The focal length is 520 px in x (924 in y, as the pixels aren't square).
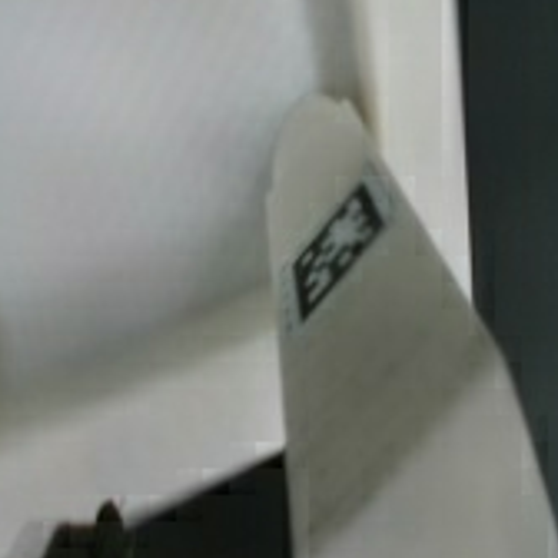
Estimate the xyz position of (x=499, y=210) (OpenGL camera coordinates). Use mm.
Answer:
(90, 16, -209)

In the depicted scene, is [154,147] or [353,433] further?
[154,147]

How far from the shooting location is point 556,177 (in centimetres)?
20.8

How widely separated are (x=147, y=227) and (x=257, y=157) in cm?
4.1

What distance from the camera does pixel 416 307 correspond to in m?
0.084

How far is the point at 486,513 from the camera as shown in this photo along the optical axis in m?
0.070

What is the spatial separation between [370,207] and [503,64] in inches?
4.35

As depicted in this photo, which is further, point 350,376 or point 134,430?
point 134,430

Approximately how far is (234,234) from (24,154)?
7.0cm

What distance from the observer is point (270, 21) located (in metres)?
0.180

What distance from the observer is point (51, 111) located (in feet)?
0.587

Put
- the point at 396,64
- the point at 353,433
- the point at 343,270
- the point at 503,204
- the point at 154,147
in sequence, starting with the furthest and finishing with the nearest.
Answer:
the point at 503,204, the point at 154,147, the point at 396,64, the point at 343,270, the point at 353,433

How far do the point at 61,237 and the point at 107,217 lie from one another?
0.053ft

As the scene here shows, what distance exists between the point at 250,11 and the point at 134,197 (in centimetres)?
5.5

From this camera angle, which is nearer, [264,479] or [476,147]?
[476,147]

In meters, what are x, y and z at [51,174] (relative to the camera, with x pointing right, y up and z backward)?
(-0.077, 0.020, -0.183)

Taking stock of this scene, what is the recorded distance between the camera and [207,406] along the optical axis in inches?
7.18

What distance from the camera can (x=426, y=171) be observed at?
172mm

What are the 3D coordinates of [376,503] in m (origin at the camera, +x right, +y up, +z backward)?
(0.013, -0.017, -0.069)

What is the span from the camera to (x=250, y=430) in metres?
0.183

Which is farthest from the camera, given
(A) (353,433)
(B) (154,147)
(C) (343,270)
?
(B) (154,147)

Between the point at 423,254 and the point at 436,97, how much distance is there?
8.7 centimetres

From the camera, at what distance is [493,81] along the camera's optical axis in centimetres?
19.7
